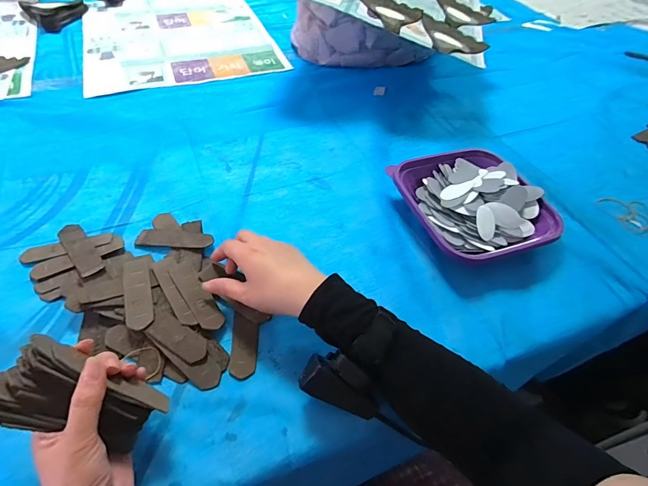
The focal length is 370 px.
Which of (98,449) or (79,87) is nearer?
(98,449)

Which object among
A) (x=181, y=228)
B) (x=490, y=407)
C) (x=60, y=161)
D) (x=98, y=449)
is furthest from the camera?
(x=60, y=161)

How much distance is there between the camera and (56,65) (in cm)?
68.7

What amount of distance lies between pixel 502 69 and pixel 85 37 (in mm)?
883

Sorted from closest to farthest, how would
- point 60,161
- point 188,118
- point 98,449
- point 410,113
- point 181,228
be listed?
1. point 98,449
2. point 181,228
3. point 60,161
4. point 188,118
5. point 410,113

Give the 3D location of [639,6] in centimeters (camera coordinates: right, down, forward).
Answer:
(92.1, -68.9, 107.5)

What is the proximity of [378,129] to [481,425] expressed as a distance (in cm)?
45.5

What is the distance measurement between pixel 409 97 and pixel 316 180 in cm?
29.8

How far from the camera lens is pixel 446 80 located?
737 millimetres

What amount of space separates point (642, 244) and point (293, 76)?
62.7 centimetres

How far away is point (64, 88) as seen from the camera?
0.639 meters

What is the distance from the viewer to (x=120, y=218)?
1.553 feet

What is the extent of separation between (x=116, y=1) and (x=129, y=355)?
35.76 inches

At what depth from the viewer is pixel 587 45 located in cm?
88.3

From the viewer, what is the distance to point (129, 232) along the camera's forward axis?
1.507 ft

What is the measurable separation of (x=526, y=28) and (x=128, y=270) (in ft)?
3.510

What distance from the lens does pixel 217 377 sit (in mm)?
354

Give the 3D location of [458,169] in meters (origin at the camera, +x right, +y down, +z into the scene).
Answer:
(0.193, -0.105, 0.529)

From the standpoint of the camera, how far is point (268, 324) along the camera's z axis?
0.393 m

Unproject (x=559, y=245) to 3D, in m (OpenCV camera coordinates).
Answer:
(0.313, 0.003, 0.490)

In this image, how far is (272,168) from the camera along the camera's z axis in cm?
54.8

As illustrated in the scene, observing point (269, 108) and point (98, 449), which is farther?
point (269, 108)

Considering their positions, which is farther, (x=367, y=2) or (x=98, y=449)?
(x=367, y=2)
